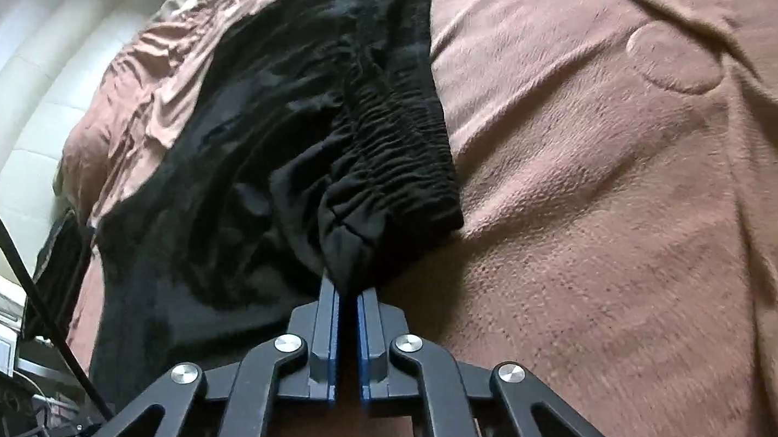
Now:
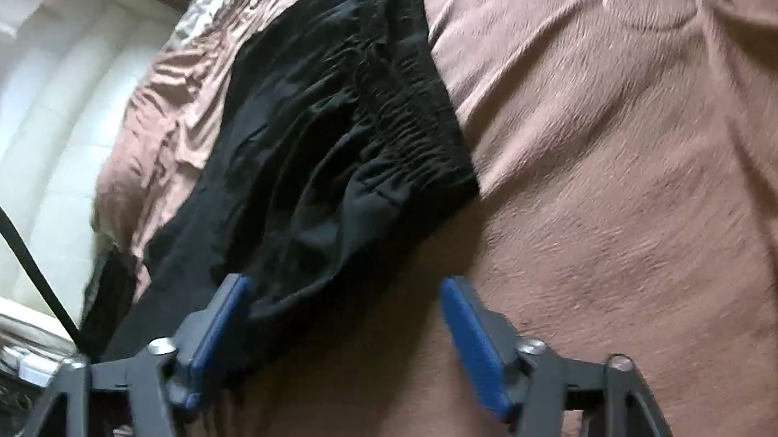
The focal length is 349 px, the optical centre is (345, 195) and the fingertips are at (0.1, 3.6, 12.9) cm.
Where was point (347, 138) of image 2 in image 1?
[320, 146]
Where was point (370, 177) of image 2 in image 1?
[340, 202]
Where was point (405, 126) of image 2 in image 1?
[385, 138]
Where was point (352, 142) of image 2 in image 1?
[324, 151]
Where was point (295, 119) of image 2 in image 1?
[269, 114]
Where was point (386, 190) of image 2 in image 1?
[356, 221]
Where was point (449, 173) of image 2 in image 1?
[430, 203]
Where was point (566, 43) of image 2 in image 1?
[582, 86]
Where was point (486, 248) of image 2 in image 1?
[464, 297]
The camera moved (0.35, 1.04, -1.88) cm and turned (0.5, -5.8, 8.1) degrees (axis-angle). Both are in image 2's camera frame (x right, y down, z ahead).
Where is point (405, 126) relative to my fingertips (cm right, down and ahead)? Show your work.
Match in image 1: (385, 138)
Lens distortion: small
Corrected for the turn = (385, 138) rotated by (-0.5, 5.8, -8.1) degrees = (413, 133)
Parallax in x = 413 − 405 = 8 px, too small to triangulate
Depth by eye ≈ 17.5 cm
Right of the camera = (x − centre x) × depth ÷ focal length = (405 − 345) × 17.5 ÷ 349 = 3.0 cm
Down from the camera = (y − centre y) × depth ÷ focal length = (126 − 195) × 17.5 ÷ 349 = -3.5 cm
From the fingertips = (right, down, depth) − fingertips = (3.0, -3.5, 17.5) − (0.1, 3.6, 12.9) = (2.9, -7.1, 4.6) cm
Between the fingers? no
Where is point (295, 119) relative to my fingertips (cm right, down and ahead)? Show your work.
Match in image 1: (269, 114)
Lens distortion: small
Corrected for the turn = (269, 114) rotated by (-0.5, 5.8, -8.1) degrees = (295, 127)
Parallax in y = 127 − 119 = 8 px, too small to triangulate
Depth by eye ≈ 24.9 cm
Right of the camera ≈ -3.7 cm
Down from the camera ≈ -5.5 cm
From the fingertips = (right, down, depth) − fingertips = (-3.7, -5.5, 24.9) − (0.1, 3.6, 12.9) = (-3.8, -9.1, 12.0) cm
Between the fingers? no
